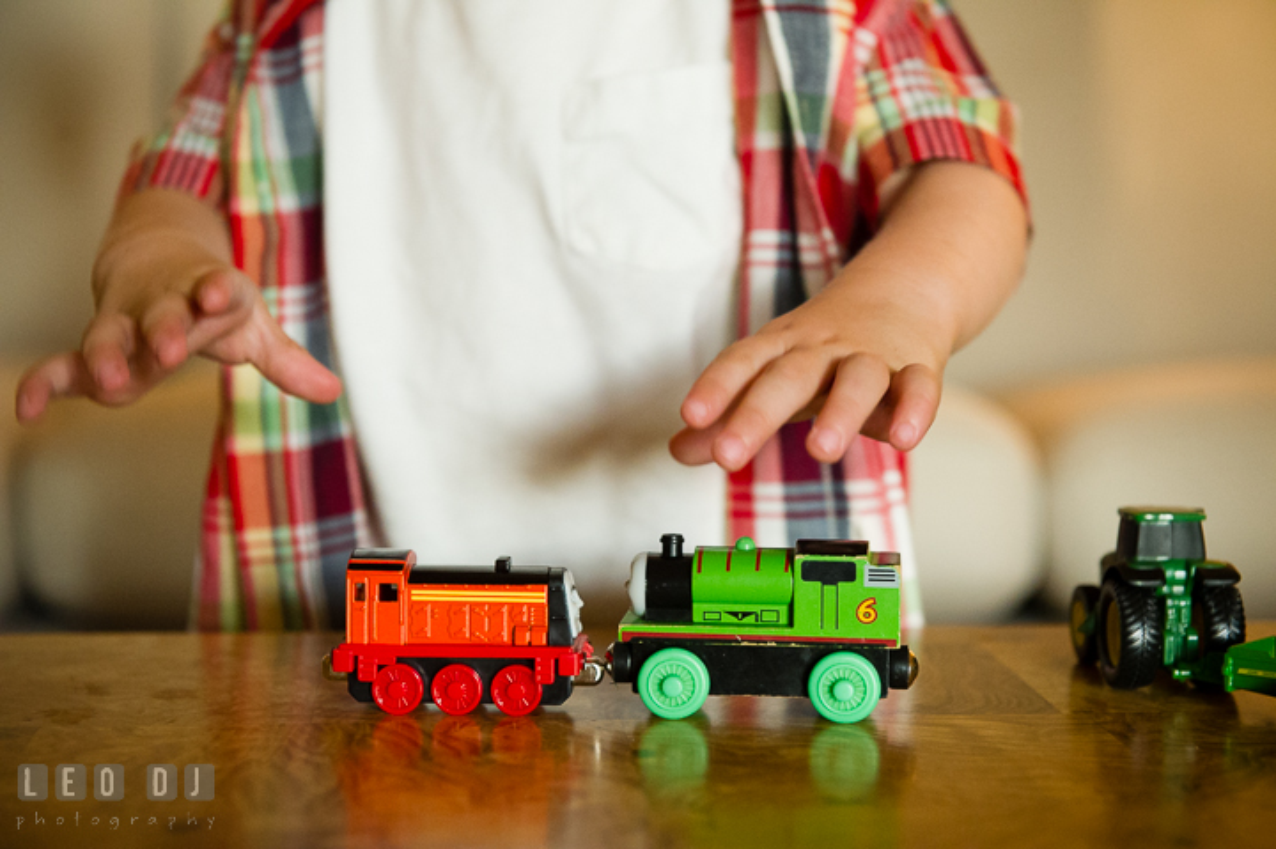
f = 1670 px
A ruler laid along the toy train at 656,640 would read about 0.139 m.
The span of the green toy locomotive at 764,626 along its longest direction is 0.071 m.
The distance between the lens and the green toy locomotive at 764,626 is 0.424 m.
